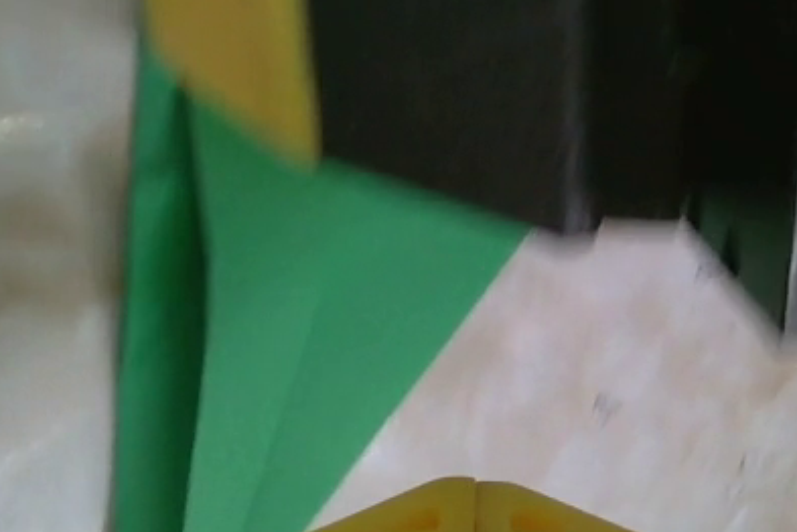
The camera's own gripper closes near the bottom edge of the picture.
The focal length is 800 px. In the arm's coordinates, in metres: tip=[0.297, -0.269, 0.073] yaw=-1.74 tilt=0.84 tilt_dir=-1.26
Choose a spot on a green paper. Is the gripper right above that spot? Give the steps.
Green paper: at (297, 297)
Where the gripper would land: (233, 402)
Offset right in the image ~ 0.012 m
Offset up in the image ~ 0.017 m
Image right, in the arm's axes = (cos(yaw), sin(yaw)) = (cos(-1.74), sin(-1.74)) = (-0.168, -0.986)
Image up, in the arm's axes = (-sin(yaw), cos(yaw)) = (0.986, -0.168)
Move = offset right * image right + offset up * image up = 0.012 * (-0.168, -0.986) + 0.017 * (0.986, -0.168) = (0.015, -0.015) m
Goal = tip + move = (0.297, -0.269) + (0.015, -0.015) = (0.312, -0.284) m
Distance to move = sqrt(0.015**2 + (-0.015)**2) = 0.021 m
Lined up (within 0.02 m)? 0.021 >= 0.02, so no
